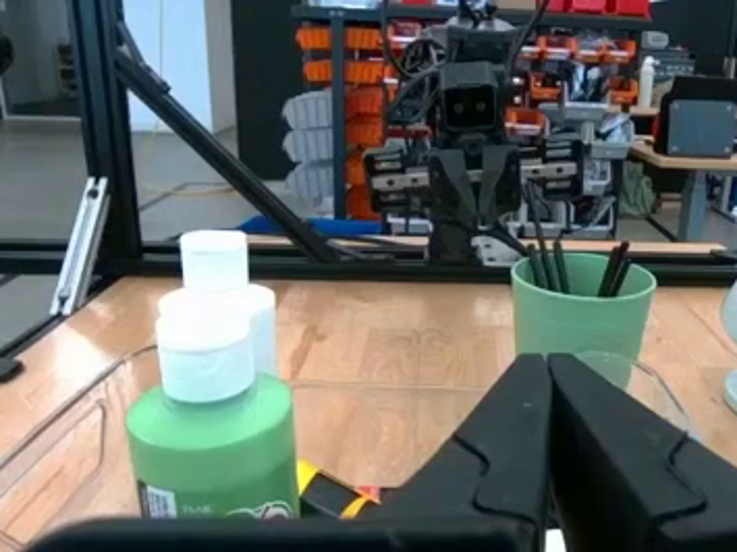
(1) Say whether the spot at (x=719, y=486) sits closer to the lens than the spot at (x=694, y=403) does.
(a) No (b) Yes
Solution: b
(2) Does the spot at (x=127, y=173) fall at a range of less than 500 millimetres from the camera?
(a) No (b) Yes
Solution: a
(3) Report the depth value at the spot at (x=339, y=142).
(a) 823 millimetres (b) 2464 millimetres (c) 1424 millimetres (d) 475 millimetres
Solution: b
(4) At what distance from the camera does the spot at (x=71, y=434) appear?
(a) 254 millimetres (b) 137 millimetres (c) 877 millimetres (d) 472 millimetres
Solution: d
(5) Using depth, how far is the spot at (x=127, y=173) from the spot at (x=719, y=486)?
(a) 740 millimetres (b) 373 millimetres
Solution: a
